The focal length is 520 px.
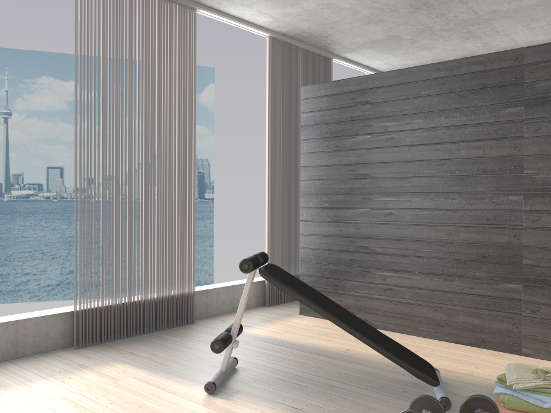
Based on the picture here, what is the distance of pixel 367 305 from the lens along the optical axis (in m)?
4.44

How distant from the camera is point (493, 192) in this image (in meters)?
3.74

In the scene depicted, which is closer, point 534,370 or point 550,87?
point 534,370

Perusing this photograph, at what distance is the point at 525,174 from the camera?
360 cm

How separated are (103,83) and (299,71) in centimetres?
236

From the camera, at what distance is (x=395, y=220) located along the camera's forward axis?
4267 mm

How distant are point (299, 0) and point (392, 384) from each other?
10.3ft

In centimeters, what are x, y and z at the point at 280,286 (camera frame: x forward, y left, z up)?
(288, -3, -44)

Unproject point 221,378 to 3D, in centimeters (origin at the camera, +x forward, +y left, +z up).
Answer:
(302, 31, -99)

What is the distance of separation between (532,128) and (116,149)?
2999 mm

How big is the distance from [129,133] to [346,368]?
7.75ft

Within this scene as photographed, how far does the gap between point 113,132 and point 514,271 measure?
3.08m

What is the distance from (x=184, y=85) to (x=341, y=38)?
6.21 feet

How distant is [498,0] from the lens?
172 inches

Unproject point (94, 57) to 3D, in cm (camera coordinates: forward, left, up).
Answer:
(385, 132, 109)

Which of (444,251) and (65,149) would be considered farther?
(65,149)

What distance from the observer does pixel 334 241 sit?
467cm

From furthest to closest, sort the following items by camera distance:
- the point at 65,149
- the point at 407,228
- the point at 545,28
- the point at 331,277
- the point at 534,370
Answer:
the point at 65,149
the point at 545,28
the point at 331,277
the point at 407,228
the point at 534,370

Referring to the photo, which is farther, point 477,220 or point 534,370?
point 477,220

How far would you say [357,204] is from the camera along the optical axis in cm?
450

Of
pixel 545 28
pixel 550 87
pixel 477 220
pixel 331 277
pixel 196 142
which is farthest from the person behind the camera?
pixel 196 142

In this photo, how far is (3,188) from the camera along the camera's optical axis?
30424 mm

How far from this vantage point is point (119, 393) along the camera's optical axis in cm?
291
